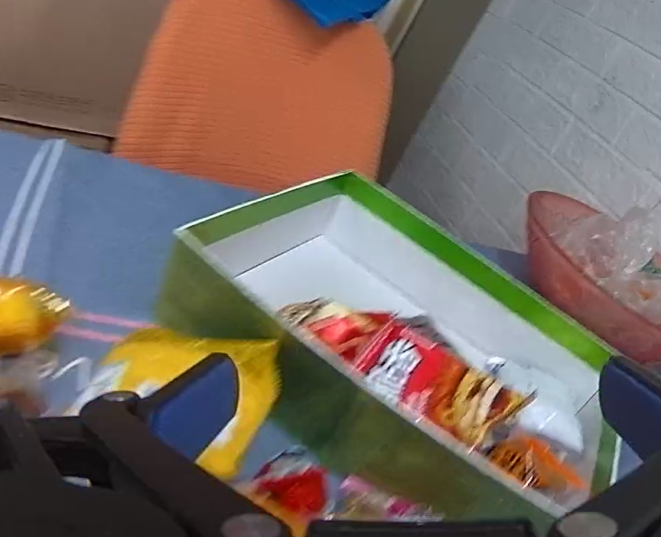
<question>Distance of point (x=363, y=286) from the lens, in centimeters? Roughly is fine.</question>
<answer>46</answer>
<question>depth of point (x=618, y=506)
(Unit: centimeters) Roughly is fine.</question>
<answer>6</answer>
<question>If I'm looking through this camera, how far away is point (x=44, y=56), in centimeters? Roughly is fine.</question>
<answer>67</answer>
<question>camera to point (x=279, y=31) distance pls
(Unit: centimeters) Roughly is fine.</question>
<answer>69</answer>
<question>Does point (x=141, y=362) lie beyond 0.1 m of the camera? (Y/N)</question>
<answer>Y</answer>
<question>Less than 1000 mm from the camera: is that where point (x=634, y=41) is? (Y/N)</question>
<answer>Y</answer>
